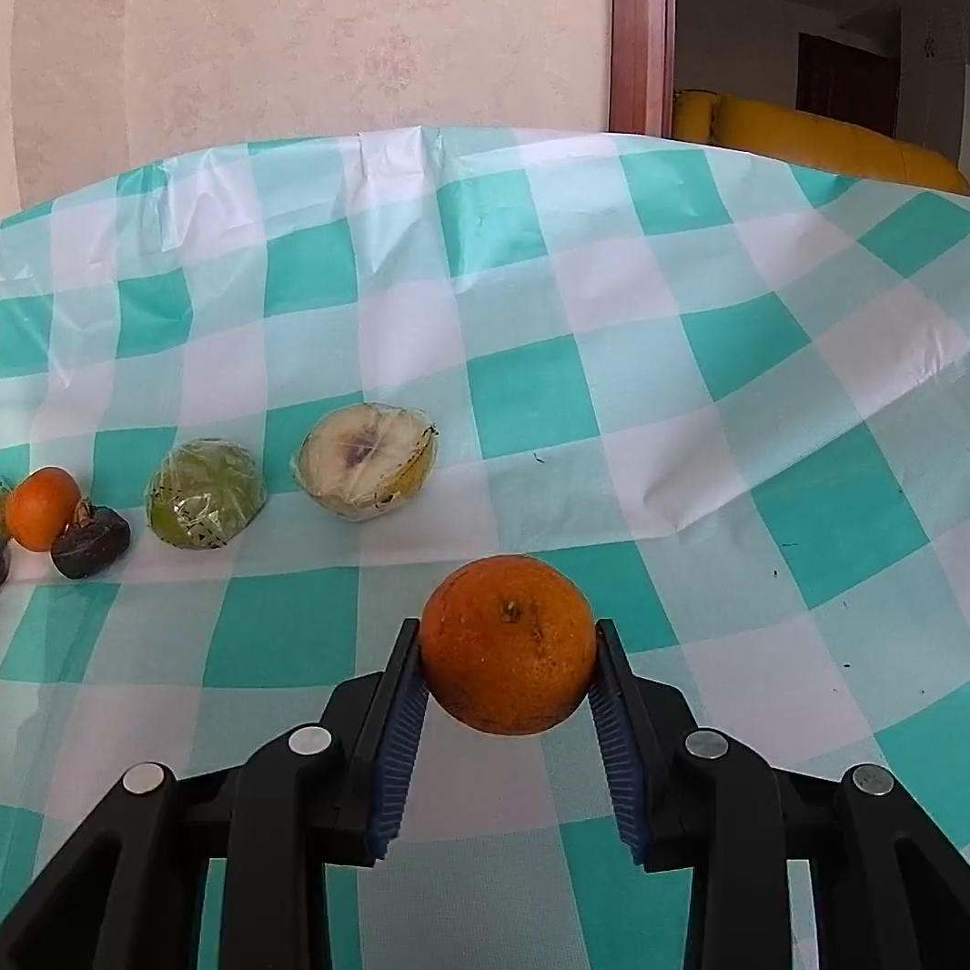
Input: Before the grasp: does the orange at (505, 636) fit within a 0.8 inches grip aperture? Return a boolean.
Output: false
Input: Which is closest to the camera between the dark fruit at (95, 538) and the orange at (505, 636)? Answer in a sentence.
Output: Checking the dark fruit at (95, 538) against the orange at (505, 636), the one with less depth is the orange.
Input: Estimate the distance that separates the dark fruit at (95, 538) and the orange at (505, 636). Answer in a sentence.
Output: Between the dark fruit at (95, 538) and the orange at (505, 636), the distance is 21.0 centimetres.
